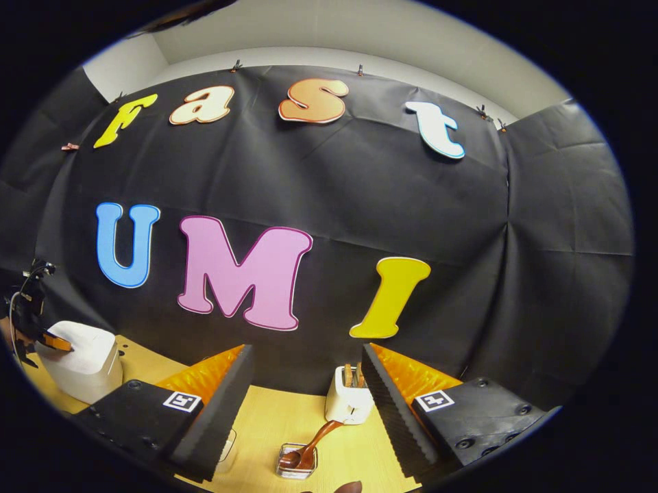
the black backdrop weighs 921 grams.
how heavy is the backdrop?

921 grams

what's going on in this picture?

a two-jawed gripper is pointed at a light wooden table with a few kitchen-type items on it, in front of a dark backdrop with big colourful letters spelling "fast umi".

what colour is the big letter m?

it's a pinkish purple.

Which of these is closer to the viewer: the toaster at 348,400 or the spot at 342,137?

The toaster at 348,400

